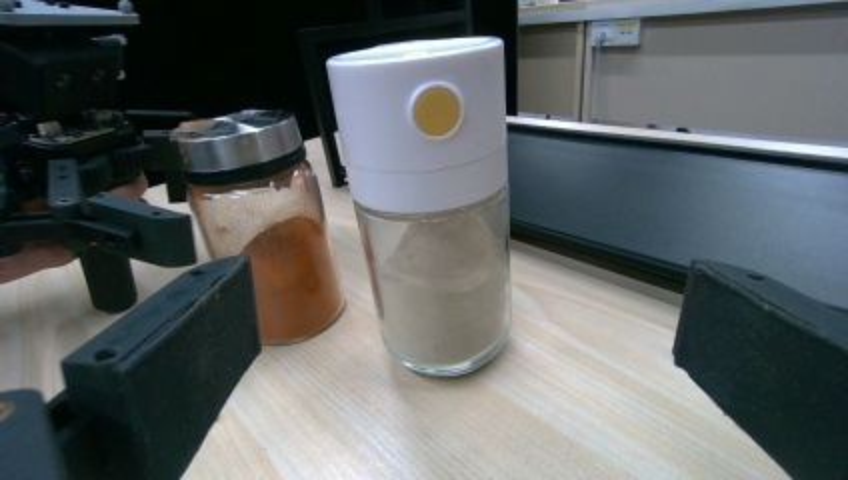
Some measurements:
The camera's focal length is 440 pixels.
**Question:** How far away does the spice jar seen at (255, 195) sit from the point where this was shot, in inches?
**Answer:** Approx. 7.7in.

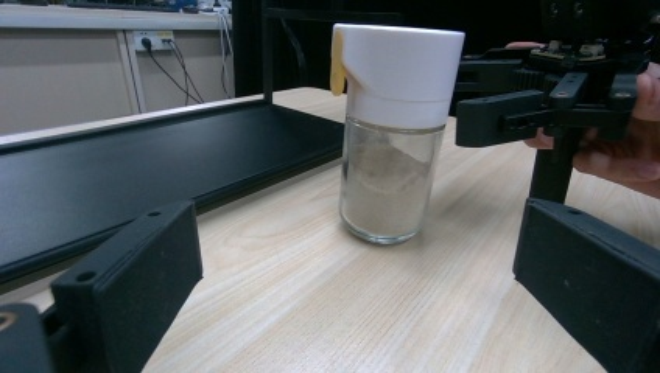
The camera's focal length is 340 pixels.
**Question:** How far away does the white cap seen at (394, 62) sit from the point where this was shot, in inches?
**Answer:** Approx. 7.1in.

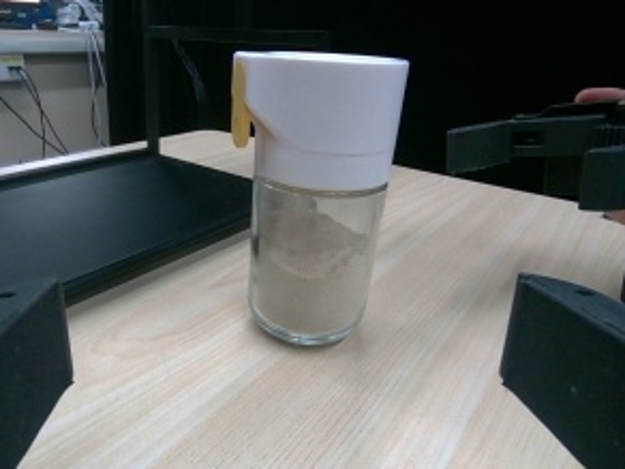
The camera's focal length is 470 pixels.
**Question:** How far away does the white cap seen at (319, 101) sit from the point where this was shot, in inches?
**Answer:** Approx. 7.3in.

